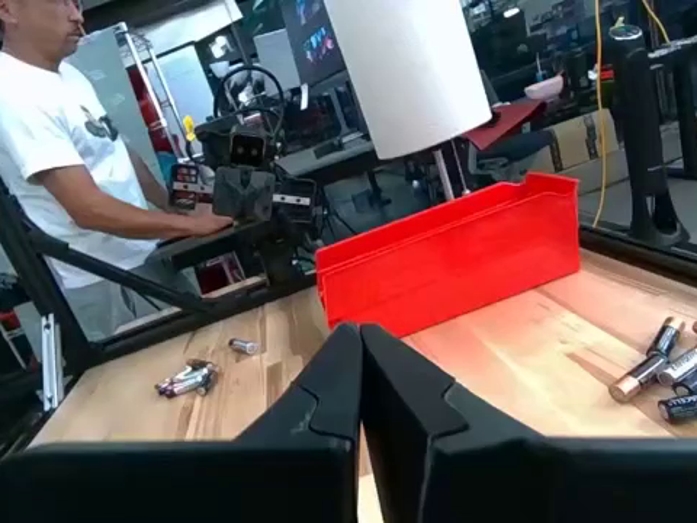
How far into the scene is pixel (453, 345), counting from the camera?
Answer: 472 mm
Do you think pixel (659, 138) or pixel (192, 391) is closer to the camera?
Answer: pixel (192, 391)
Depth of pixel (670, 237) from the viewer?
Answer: 2430 mm
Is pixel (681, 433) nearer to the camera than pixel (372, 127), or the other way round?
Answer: pixel (681, 433)
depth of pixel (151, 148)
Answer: 2253 mm
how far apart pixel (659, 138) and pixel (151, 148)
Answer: 2467 mm
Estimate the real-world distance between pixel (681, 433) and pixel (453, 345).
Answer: 204 mm
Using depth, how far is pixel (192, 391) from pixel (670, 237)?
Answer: 2604 mm
